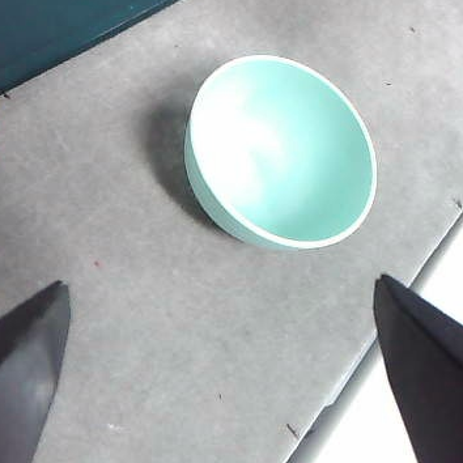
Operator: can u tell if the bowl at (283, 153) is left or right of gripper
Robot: Right
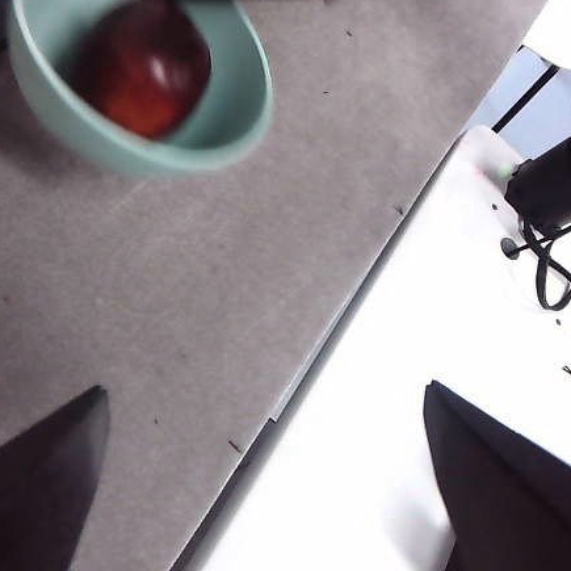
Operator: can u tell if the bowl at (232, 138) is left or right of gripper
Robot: Left
